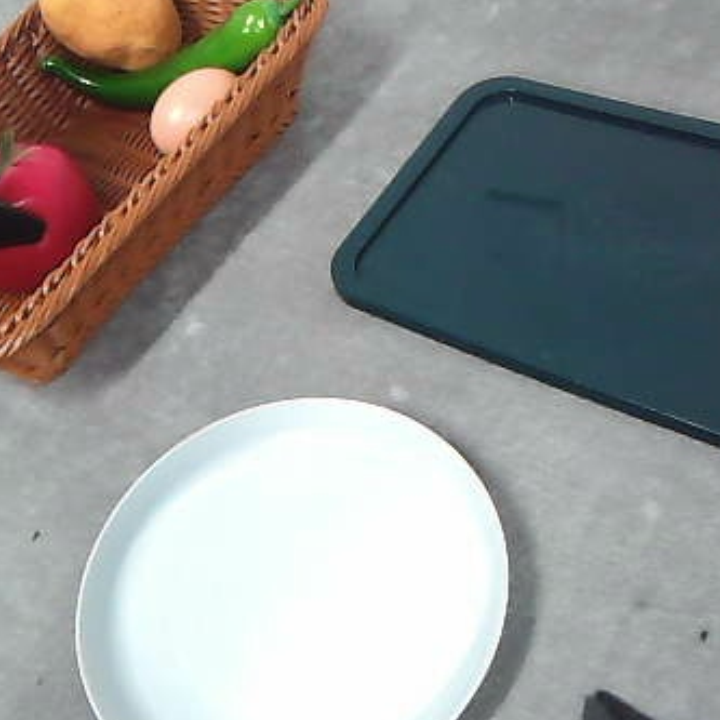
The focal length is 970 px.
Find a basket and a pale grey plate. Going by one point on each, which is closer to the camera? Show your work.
Basket: at (111, 260), depth ≈ 50.0 cm
Pale grey plate: at (292, 604), depth ≈ 41.3 cm
Compare the depths: 41.3 < 50.0
Answer: pale grey plate
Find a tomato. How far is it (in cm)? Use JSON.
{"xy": [48, 193], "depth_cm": 50.1}
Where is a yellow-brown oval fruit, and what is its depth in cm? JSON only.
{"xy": [111, 9], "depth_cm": 55.6}
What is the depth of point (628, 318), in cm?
43.7
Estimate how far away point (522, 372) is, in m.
0.441
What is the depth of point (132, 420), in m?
0.495
